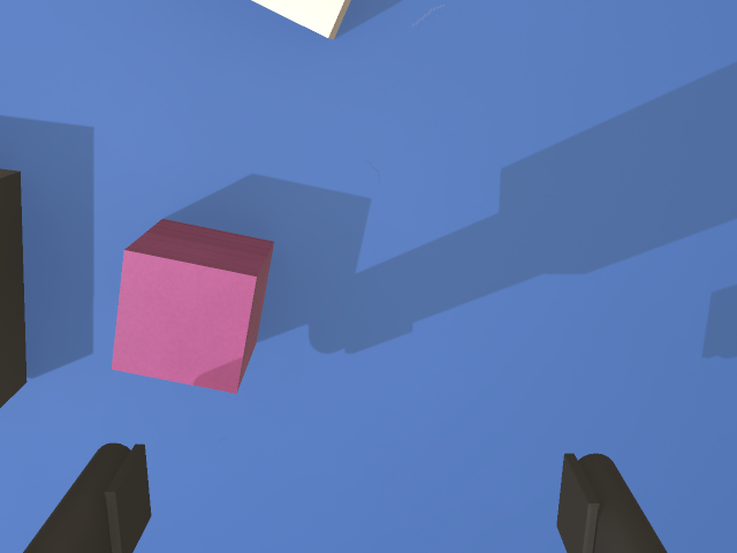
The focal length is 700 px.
Calculate the distance from the spot at <280, 332> to the cube near <191, 304>. A rough figure will do.
Answer:
38 mm
What's the straight distance from the spot at <617, 230> over to the spot at <194, 30>? A rough figure will do.
Answer:
116 mm
I want to know how far the spot at <194, 30> is from the camera. A rough figure will do.
Answer:
164 mm
How far away from the viewer does the cube near <191, 304> sit? A rough figure will do.
Answer:
154 mm
Measure the spot at <221, 62> to the spot at <120, 350>, straight line. A rough figure will do.
Answer:
72 mm
Is the camera more than 420 mm away from the spot at <280, 332>? Return a boolean.
Answer:
false
Along the viewing direction, how far away is the spot at <120, 350>? A rough figure will do.
Answer:
157 mm
